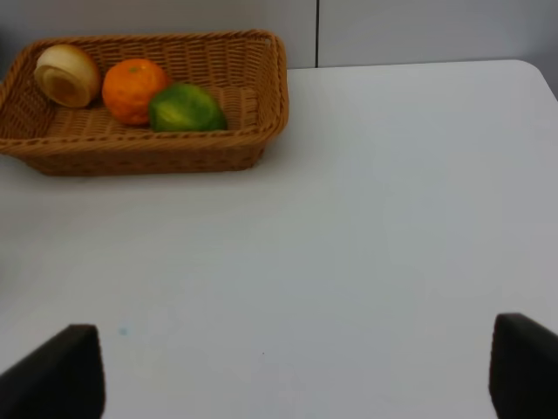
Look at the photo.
**left or right for the green round fruit
Options: right | left**
left

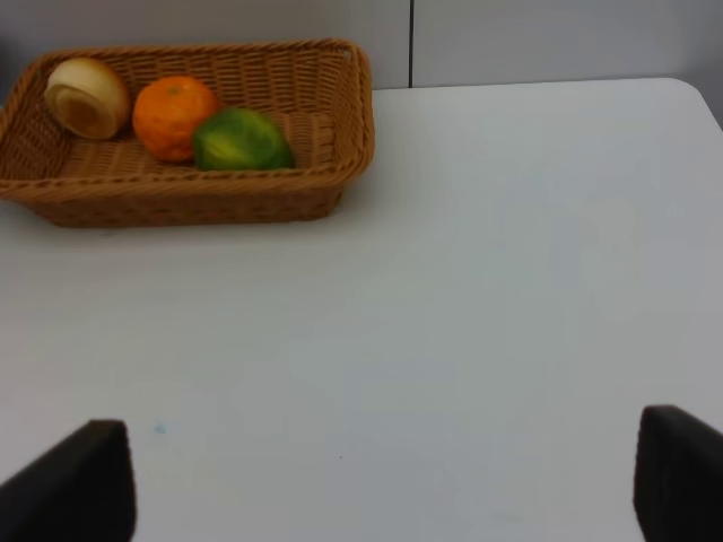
**left or right for the green round fruit
Options: right | left**
left

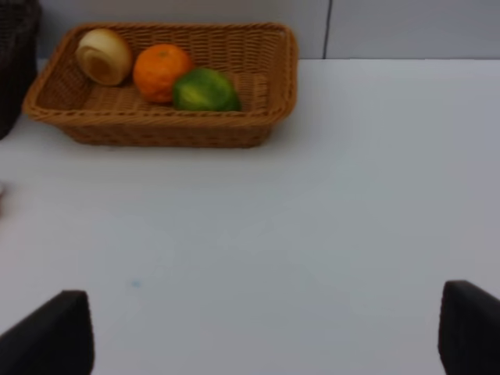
**left or right for the green fruit
Options: right | left**
left

